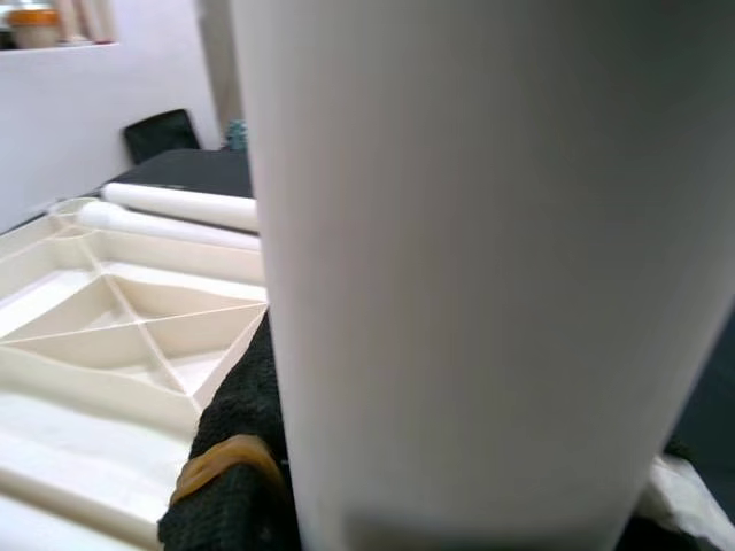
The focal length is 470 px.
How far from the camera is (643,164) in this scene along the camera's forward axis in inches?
1.73

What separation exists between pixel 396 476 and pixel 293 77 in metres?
0.051

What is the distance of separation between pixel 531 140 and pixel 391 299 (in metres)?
0.021

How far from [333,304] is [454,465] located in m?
0.027

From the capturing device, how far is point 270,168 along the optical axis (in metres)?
0.054

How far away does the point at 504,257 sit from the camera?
0.048m

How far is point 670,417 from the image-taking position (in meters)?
0.064

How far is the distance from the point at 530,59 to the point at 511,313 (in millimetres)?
25

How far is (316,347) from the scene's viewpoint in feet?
0.192

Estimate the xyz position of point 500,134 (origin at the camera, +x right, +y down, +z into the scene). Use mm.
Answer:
(12, -12, 43)

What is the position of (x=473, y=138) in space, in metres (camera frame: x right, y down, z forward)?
(0.010, -0.012, 0.044)

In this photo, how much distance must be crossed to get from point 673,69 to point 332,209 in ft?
0.111

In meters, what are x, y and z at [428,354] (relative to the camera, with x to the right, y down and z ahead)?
(0.007, 0.010, 0.053)

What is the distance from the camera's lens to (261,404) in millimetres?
67

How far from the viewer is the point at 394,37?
4.1 cm

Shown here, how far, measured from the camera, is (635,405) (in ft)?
0.190

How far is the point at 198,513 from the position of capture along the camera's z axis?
6.2cm
